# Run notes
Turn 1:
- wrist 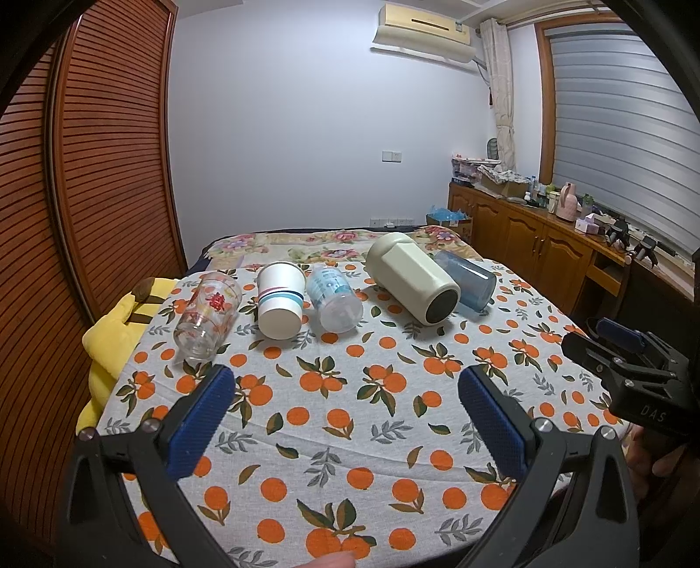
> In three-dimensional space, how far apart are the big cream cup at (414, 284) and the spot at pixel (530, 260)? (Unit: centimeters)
153.6 cm.
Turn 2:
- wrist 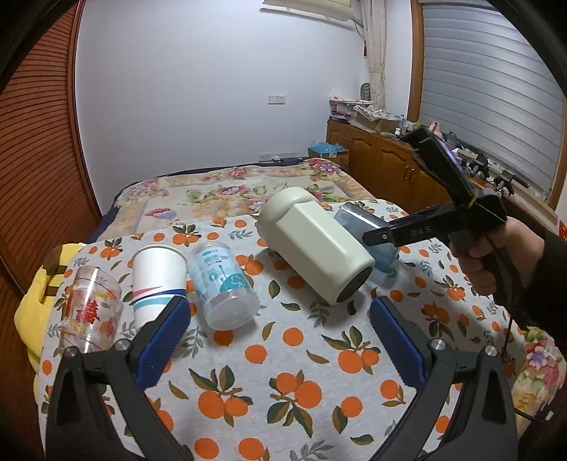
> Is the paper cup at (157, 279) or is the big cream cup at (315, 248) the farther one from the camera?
The big cream cup.
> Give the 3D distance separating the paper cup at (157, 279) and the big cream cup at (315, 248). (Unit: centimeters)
15.9 cm.
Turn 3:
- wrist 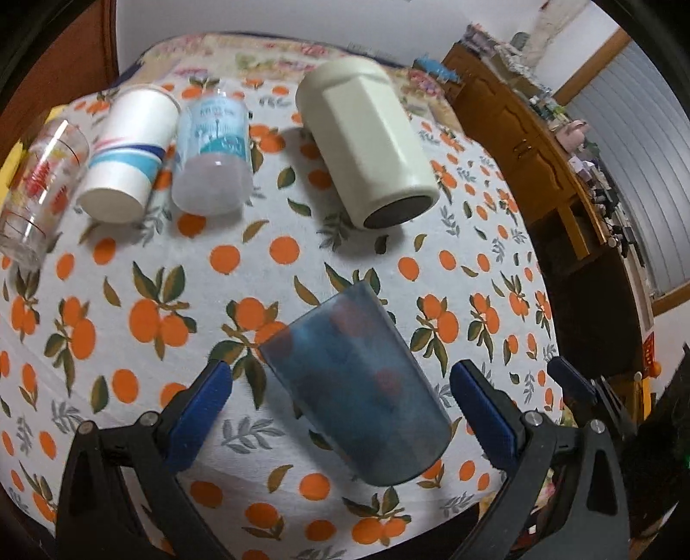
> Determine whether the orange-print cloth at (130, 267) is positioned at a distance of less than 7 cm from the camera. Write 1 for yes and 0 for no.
0
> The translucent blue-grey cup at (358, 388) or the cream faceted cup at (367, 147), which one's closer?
The translucent blue-grey cup.
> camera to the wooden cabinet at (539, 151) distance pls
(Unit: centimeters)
96.5 cm.
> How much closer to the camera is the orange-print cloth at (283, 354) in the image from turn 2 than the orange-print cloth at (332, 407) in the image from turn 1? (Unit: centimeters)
4.8 cm.
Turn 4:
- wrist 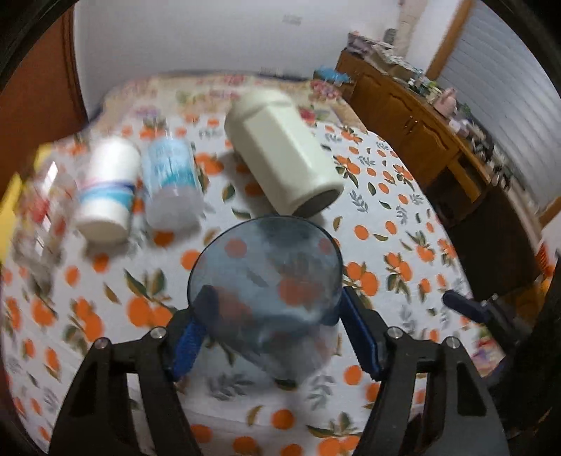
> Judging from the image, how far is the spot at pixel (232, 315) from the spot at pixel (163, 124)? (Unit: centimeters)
31.0 cm.
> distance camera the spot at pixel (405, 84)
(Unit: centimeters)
116.4 cm.
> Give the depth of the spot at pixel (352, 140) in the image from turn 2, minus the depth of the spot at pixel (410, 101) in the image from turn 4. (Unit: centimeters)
74.4 cm.
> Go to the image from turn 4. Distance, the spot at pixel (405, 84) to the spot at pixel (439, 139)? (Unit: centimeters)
61.7 cm.
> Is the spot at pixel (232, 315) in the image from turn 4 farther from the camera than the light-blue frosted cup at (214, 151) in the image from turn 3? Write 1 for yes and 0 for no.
0
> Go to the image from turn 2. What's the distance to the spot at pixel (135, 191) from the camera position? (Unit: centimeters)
101.0 cm.
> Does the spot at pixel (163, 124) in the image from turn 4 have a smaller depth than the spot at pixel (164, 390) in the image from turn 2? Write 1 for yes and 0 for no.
0
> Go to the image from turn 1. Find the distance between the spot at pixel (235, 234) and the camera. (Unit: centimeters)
217.8 cm.
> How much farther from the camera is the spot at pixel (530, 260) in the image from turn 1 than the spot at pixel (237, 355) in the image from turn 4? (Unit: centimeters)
126.6 cm.
